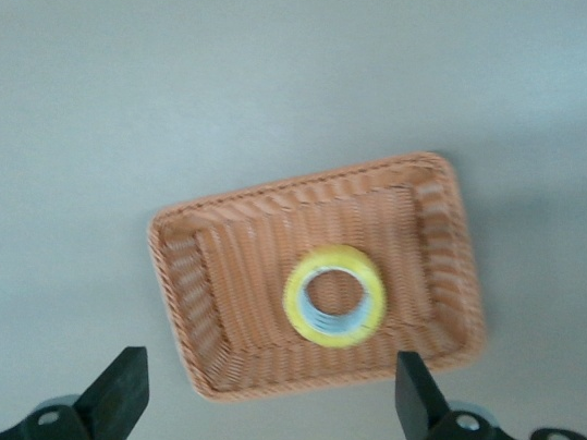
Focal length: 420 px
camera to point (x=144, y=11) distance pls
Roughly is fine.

0.50 m

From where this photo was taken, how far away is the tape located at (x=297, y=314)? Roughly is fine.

0.49 m

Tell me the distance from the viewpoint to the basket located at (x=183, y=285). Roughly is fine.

0.51 m

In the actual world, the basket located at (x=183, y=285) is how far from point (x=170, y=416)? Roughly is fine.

0.21 m

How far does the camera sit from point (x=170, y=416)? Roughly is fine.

0.59 m

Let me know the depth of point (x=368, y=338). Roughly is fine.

0.53 m

